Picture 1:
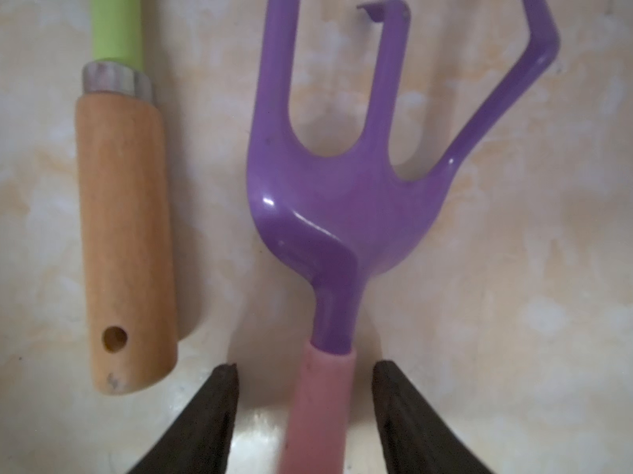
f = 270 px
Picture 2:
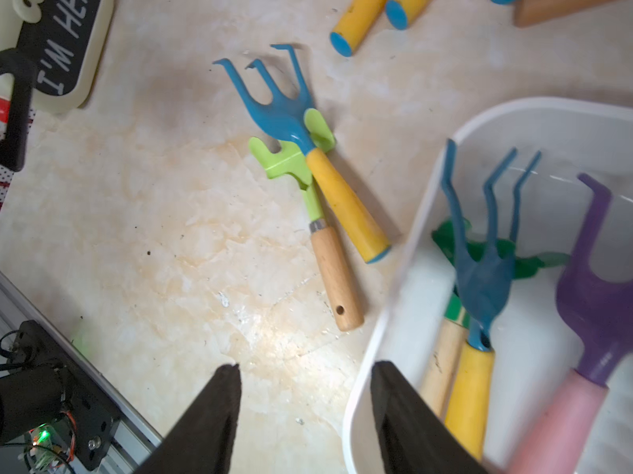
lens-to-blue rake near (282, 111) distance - 23.0 centimeters
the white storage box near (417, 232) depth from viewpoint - 16.2 centimeters
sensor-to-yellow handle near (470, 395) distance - 17.2 centimeters
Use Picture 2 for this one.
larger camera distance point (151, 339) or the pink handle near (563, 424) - Point (151, 339)
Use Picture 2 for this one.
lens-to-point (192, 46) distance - 30.4 centimeters
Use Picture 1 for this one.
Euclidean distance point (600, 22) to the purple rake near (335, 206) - 12.3 centimeters
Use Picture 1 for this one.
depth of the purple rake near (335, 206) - 7.4 centimeters
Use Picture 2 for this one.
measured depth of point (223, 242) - 27.5 centimeters
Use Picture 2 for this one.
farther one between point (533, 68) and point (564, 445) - Point (533, 68)
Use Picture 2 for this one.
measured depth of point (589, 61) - 20.2 centimeters
